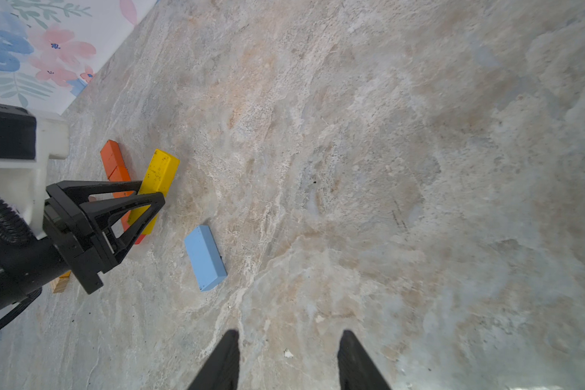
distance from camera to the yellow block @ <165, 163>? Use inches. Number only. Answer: 11.3
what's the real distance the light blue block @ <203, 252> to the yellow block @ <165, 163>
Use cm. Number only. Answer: 10.5
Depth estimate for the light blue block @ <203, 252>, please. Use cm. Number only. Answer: 27.1
